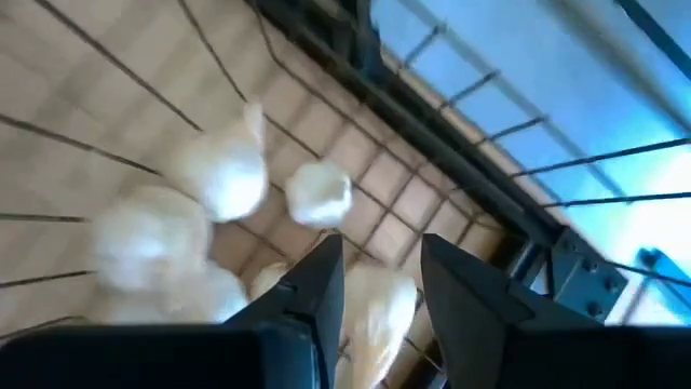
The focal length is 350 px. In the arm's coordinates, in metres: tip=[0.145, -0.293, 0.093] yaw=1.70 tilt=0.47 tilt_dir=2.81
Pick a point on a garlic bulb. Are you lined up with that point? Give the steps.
Garlic bulb: at (371, 313)
Where the gripper would land: (326, 236)
Offset right in the picture: about 0.021 m
Offset up in the picture: about -0.040 m
Picture right, in the arm's axes = (cos(yaw), sin(yaw)) = (cos(1.70), sin(1.70)) = (-0.129, 0.992)
Picture up, in the arm's axes = (-sin(yaw), cos(yaw)) = (-0.992, -0.129)
Move = offset right * picture right + offset up * picture up = 0.021 * (-0.129, 0.992) + (-0.040) * (-0.992, -0.129) = (0.037, 0.026) m
Goal = tip + move = (0.145, -0.293) + (0.037, 0.026) = (0.182, -0.267) m
Distance to move = sqrt(0.037^2 + 0.026^2) = 0.045 m
Lined up (within 0.02 m)? 0.045 >= 0.02, so no
